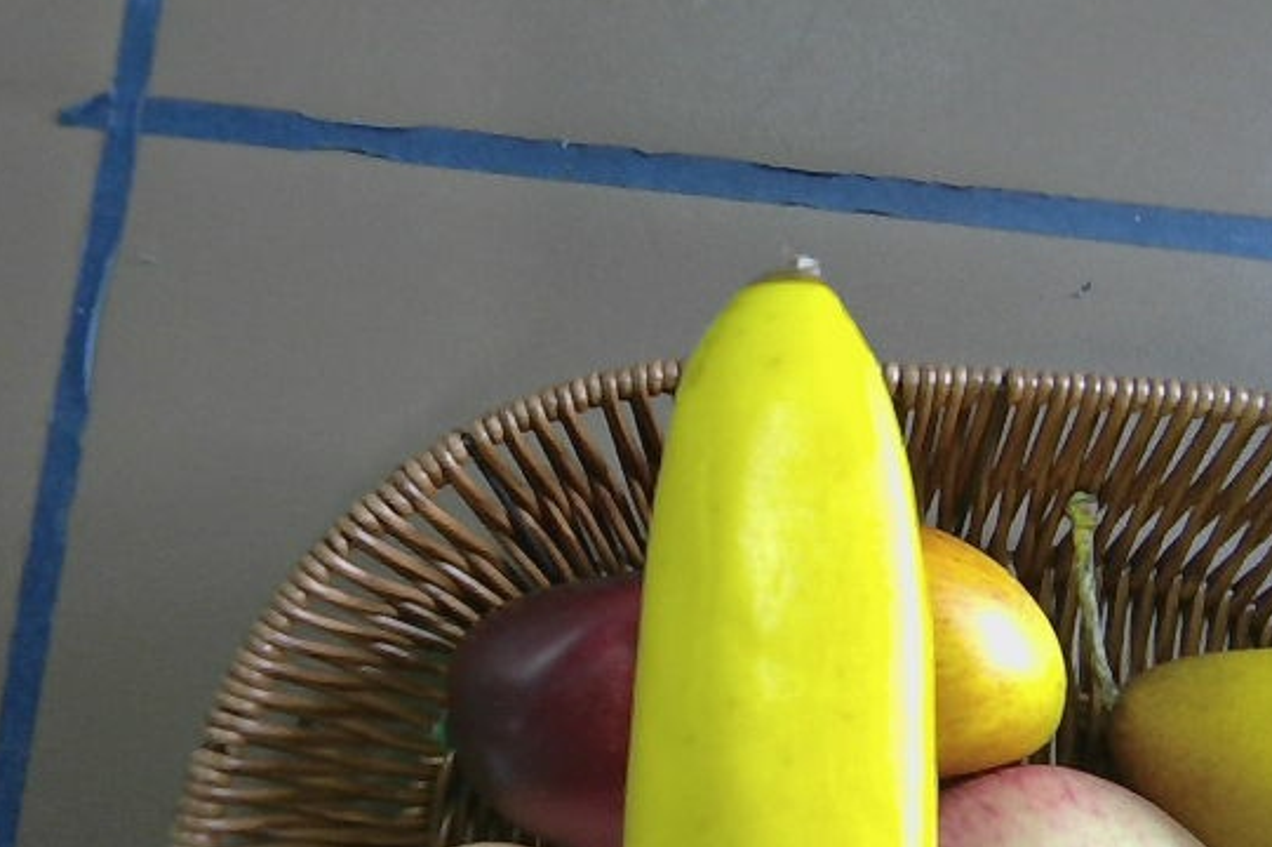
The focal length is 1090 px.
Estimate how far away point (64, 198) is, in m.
0.277
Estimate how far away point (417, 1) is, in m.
0.275
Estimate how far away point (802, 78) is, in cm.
26.9
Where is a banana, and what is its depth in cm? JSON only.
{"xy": [781, 775], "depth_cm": 10.5}
